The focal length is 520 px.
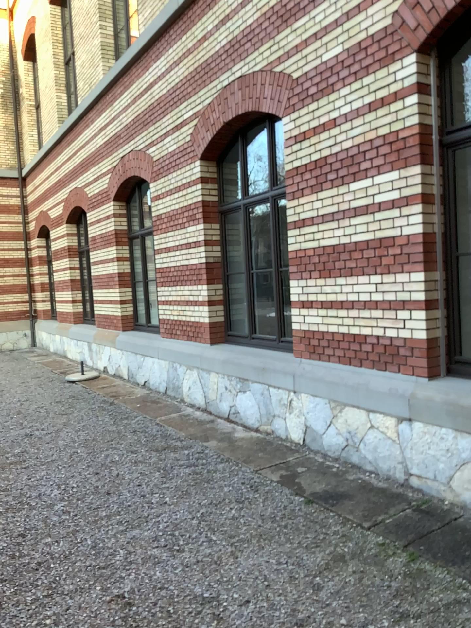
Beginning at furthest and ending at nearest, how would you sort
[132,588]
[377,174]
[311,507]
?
[377,174], [311,507], [132,588]

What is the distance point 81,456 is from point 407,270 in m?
3.47

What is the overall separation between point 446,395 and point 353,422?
98cm

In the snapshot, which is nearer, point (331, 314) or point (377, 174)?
point (377, 174)

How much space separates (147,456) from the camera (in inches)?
193

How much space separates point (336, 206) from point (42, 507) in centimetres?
340

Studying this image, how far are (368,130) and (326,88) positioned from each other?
0.64 metres

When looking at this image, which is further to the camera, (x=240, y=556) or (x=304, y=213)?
(x=304, y=213)

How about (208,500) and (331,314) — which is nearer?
(208,500)

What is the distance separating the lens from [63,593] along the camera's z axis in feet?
9.23

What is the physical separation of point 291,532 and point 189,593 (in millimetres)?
864

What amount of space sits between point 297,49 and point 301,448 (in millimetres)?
3650

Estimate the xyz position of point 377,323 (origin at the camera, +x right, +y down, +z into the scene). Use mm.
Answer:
(1157, 135, 4160)

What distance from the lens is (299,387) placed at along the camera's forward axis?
4902mm

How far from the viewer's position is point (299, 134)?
188 inches

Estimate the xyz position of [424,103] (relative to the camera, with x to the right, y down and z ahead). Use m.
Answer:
(1.39, -1.49, 3.76)

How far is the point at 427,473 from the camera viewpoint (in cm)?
373

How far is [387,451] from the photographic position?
4031 mm

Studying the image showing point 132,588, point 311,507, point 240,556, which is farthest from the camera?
point 311,507

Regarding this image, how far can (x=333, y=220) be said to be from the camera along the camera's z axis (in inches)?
176

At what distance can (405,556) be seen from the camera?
298 cm

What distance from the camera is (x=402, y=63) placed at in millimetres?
3771

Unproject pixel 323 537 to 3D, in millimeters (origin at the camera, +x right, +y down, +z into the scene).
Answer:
(562, 1448, 3242)
